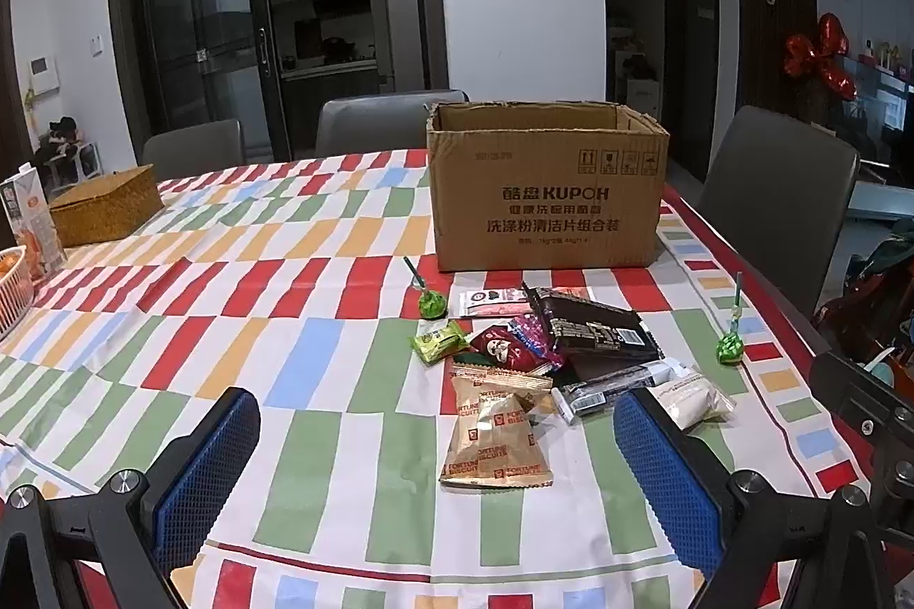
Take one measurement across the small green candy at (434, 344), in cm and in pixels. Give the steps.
Actual span ≈ 4.1 cm
Endpoints: (416, 353), (462, 331)
Apparent span = √((462 − 416)² + (353 − 331)²) = 51 px
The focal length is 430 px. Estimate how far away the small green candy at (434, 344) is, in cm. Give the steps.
Depth = focal length × actual span ÷ apparent span = 430 × 4.1 ÷ 51 = 34.6 cm
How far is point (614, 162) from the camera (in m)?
0.365
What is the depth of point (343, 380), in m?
0.323
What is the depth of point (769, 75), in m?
1.816
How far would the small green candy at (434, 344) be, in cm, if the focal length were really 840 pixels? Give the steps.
Depth = focal length × actual span ÷ apparent span = 840 × 4.1 ÷ 51 = 67.5 cm
